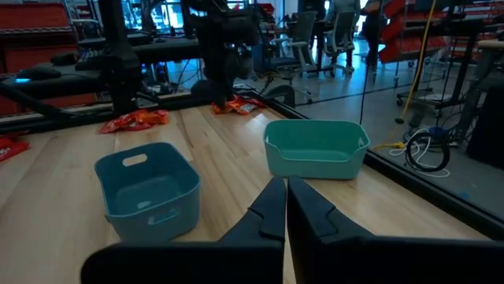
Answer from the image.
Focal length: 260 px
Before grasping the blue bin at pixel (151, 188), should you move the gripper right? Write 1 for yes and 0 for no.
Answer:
0
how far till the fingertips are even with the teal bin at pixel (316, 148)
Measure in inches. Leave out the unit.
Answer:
13.0
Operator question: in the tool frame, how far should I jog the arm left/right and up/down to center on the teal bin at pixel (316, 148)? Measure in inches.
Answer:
right: 3.9, then down: 4.5
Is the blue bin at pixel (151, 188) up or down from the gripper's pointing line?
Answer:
down
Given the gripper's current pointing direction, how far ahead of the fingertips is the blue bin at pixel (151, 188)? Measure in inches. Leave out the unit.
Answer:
9.3
